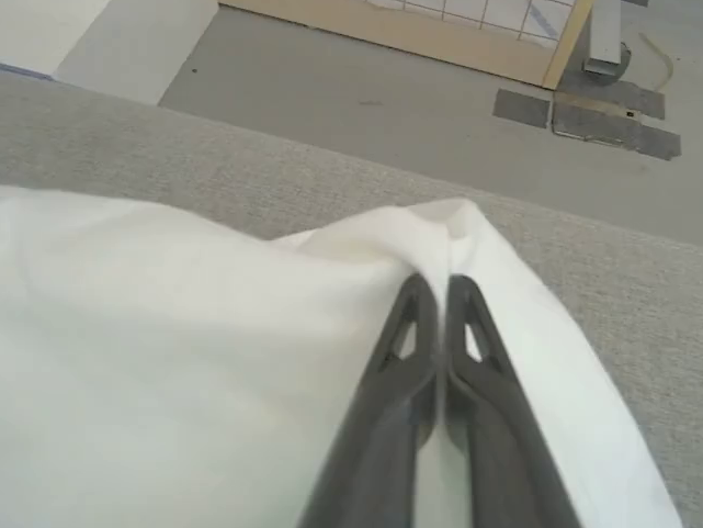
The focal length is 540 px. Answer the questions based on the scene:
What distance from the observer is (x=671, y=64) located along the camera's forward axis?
0.731 meters

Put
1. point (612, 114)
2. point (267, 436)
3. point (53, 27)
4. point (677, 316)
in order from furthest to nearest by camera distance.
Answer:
point (612, 114) → point (53, 27) → point (677, 316) → point (267, 436)

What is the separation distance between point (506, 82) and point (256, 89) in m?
0.331

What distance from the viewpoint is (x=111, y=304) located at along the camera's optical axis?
0.150 m

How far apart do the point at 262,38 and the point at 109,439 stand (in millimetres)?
691

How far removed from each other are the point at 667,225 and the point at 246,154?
57.7 cm

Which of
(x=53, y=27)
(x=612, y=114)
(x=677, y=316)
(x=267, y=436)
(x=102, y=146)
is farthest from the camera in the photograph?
(x=612, y=114)

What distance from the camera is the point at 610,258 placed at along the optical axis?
19.5 centimetres

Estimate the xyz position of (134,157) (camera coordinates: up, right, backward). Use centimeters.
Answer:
(4.0, -8.1, -21.2)

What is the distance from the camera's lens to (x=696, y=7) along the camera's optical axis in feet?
2.562

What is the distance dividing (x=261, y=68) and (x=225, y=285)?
0.632 m

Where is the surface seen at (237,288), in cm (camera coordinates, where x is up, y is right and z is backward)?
(-0.6, -2.9, -14.7)

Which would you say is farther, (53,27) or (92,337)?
(53,27)

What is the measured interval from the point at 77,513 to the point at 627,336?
166 mm

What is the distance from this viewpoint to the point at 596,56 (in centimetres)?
62.4

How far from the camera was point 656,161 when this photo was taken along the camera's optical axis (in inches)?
25.73

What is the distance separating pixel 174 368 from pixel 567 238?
0.145 m

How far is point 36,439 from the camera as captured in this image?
0.145m

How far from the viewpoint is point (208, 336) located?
145 mm

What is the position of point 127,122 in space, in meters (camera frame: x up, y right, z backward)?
(0.057, -0.088, -0.225)

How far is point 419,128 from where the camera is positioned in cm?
66.9

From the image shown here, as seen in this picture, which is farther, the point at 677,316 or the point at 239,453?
the point at 677,316

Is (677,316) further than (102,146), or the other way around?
(102,146)
